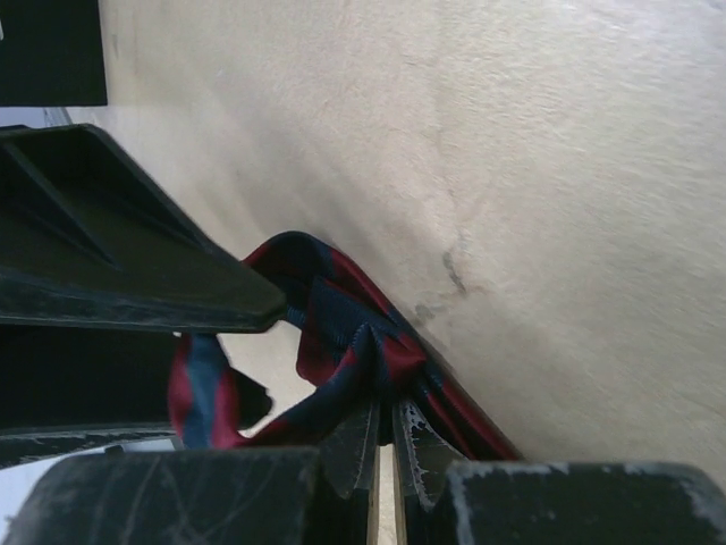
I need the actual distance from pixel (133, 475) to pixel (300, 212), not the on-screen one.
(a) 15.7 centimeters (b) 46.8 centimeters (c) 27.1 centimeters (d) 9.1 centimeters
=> a
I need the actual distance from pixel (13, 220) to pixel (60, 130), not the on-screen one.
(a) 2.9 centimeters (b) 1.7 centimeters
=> a
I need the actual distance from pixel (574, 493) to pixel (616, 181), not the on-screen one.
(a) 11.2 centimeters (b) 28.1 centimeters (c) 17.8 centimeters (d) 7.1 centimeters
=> d
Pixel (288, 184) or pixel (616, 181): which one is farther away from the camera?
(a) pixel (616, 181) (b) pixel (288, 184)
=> b
